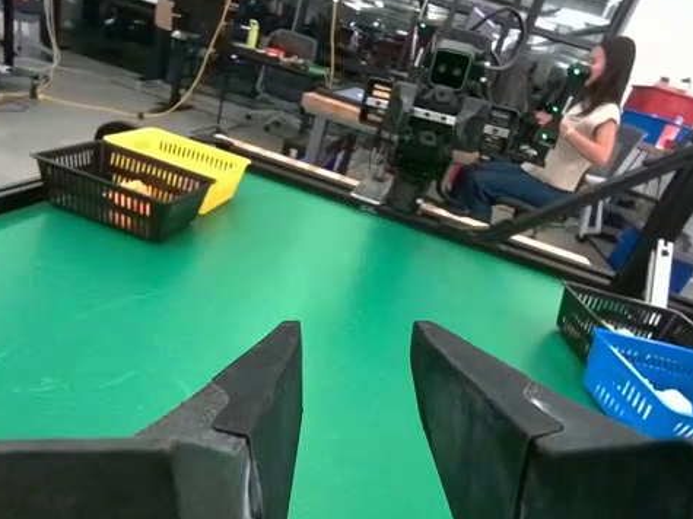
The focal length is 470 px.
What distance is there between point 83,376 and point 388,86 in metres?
0.47

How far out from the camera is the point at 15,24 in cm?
332.1

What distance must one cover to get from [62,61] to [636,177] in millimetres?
5186

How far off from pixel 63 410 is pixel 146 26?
4.94 metres

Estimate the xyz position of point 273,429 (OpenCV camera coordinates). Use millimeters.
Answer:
(-11, 26, 71)

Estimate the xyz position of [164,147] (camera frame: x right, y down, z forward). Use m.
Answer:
(-0.246, -0.150, 0.622)

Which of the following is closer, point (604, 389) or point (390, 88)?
point (604, 389)

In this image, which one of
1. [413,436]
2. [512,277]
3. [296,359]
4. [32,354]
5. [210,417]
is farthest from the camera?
[512,277]

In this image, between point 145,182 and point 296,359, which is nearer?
point 296,359

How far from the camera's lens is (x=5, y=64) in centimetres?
317.2

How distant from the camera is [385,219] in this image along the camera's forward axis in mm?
740

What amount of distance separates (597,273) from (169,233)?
65.5cm

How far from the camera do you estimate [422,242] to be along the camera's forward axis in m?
0.70

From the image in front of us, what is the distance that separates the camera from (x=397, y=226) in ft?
2.39

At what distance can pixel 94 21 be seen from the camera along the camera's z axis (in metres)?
4.31

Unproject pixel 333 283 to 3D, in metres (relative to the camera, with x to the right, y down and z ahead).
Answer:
(-0.015, 0.026, 0.500)

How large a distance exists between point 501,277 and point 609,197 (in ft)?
0.66

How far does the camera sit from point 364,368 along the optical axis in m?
0.39

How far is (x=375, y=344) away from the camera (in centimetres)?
42.1

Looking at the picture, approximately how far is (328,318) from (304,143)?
7.541ft

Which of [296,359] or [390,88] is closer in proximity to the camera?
[296,359]

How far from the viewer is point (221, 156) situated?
616 millimetres

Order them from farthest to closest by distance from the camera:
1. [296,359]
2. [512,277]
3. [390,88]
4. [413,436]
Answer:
[512,277] > [390,88] > [413,436] > [296,359]
